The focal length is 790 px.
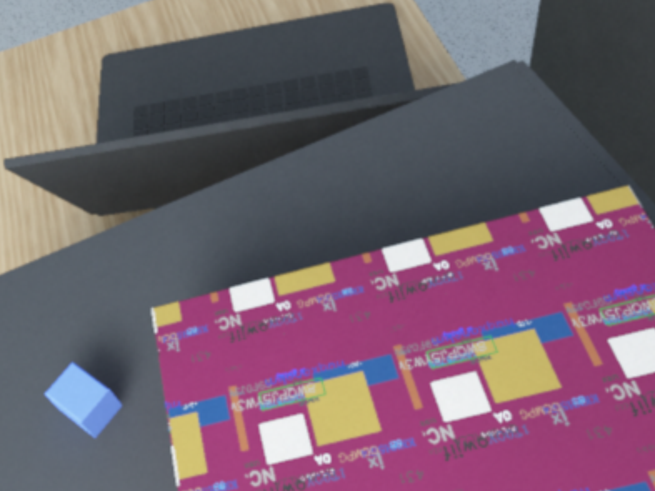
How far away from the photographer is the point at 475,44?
174.9cm

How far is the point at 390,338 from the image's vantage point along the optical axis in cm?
34.2

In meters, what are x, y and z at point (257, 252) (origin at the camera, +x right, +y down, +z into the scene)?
(-0.040, 0.004, 0.444)

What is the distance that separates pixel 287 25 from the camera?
926 mm

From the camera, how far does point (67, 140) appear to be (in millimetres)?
878

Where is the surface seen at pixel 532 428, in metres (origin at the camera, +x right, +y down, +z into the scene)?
(0.077, 0.070, 0.317)

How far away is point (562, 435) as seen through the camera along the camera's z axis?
31.5 cm

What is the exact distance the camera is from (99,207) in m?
0.78

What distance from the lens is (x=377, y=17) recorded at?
918mm

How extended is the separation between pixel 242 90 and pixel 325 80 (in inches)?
3.62

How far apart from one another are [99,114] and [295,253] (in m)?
0.53

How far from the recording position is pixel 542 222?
36.7 centimetres

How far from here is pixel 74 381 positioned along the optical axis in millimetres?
383

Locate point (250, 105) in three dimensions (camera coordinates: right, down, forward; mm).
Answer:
(-84, -153, 862)
